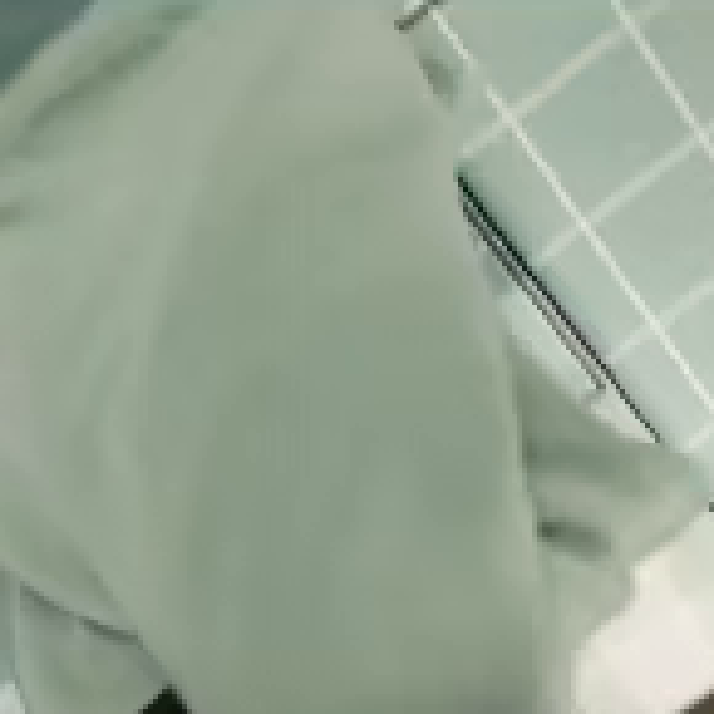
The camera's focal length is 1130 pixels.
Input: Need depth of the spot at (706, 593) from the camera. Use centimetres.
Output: about 49.9 centimetres
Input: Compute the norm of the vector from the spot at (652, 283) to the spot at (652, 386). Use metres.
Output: about 0.042 metres
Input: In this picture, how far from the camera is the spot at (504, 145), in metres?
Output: about 0.447 metres
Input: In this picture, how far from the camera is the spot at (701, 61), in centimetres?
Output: about 45.4 centimetres
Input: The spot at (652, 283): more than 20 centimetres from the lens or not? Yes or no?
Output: yes
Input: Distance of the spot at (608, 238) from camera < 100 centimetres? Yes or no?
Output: yes
